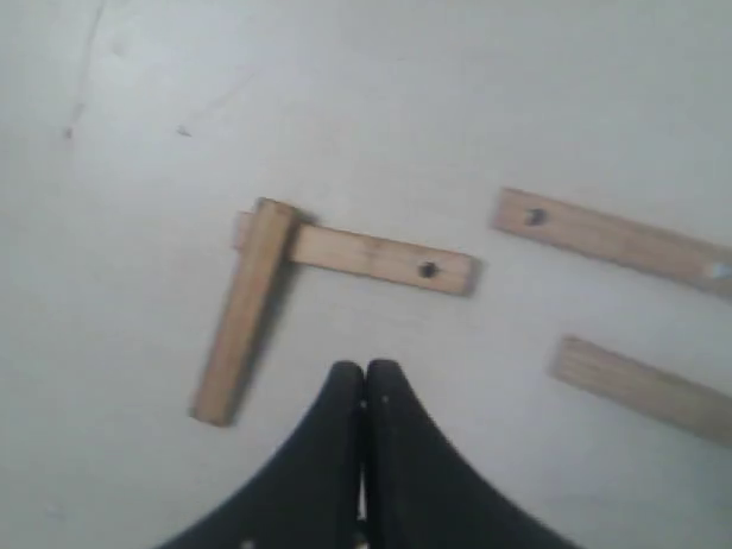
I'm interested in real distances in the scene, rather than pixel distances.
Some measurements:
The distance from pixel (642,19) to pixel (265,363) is 21.5 centimetres.
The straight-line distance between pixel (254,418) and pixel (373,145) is 13.6 centimetres.
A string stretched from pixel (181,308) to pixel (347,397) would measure 19.3 centimetres.
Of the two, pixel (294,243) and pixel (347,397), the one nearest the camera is pixel (347,397).
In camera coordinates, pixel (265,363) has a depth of 27.1 centimetres.
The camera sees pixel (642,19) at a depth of 23.0 centimetres.
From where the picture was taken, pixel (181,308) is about 27.4 centimetres away.
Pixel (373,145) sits 25.2 centimetres from the camera.
